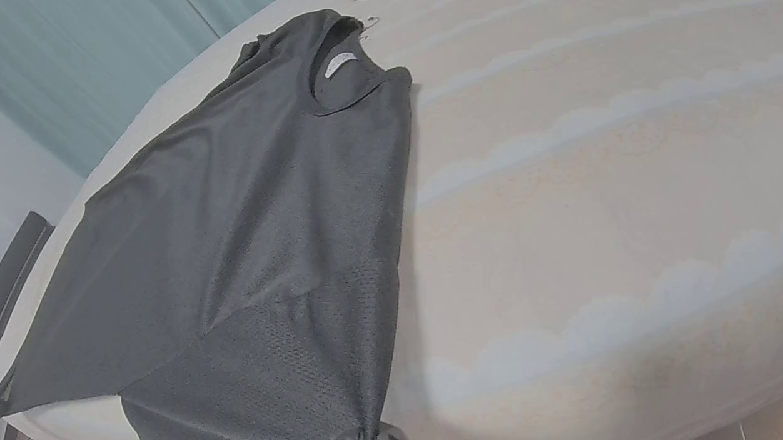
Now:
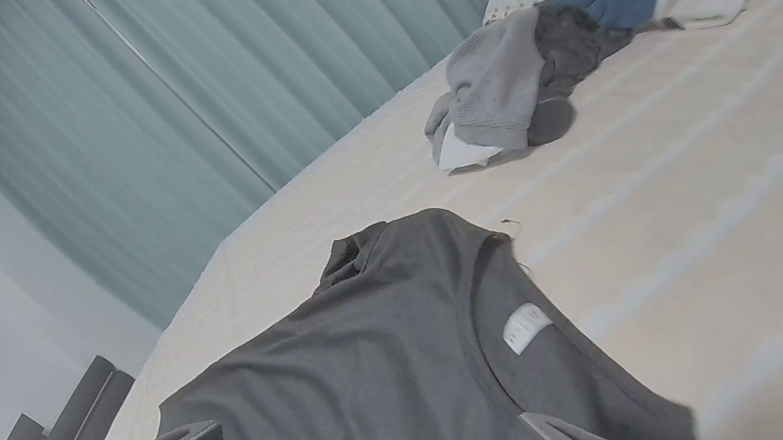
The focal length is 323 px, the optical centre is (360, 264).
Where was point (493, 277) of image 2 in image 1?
[340, 46]
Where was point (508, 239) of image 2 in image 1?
[362, 25]
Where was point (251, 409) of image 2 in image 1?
[151, 169]
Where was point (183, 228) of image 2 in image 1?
[124, 74]
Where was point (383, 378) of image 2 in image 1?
[244, 114]
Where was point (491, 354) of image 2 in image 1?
[316, 82]
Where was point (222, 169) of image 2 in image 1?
[170, 13]
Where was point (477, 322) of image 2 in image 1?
[316, 68]
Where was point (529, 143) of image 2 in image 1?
out of view
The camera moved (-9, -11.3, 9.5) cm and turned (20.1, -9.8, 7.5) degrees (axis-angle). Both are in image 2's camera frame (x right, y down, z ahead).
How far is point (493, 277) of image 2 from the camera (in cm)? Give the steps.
In image 1: (340, 46)
Lens distortion: too large to triangulate
Estimated depth ≈ 23.8 cm
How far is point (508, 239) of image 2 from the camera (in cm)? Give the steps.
In image 1: (362, 25)
Lens distortion: too large to triangulate
Estimated depth ≈ 25.9 cm
